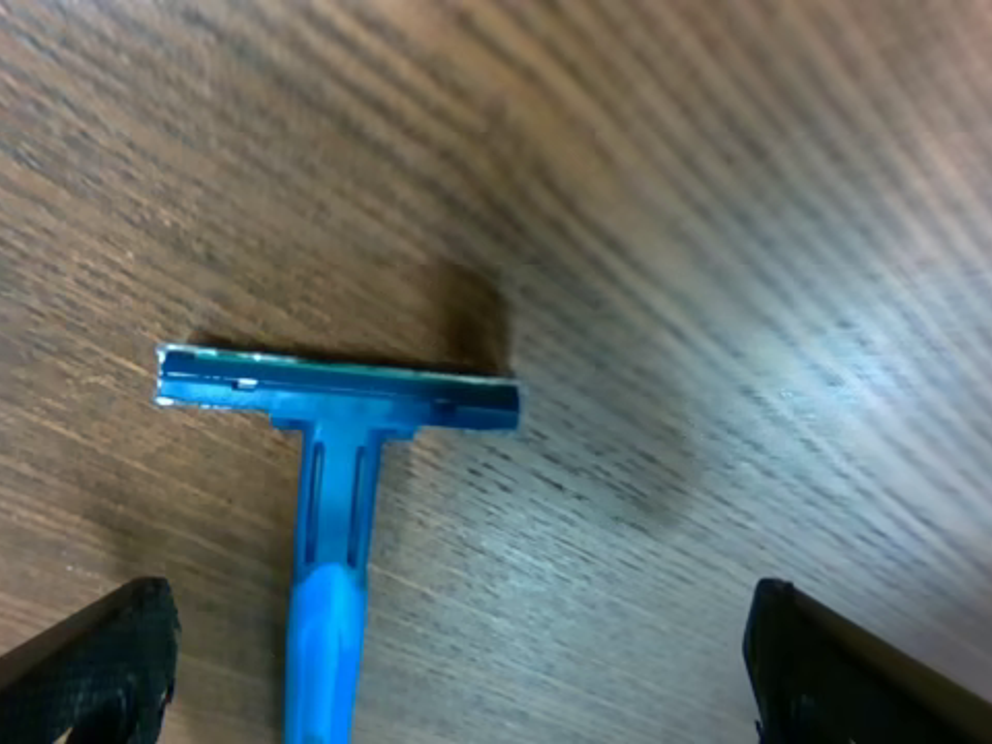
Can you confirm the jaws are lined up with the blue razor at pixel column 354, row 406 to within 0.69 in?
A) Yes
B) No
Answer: B
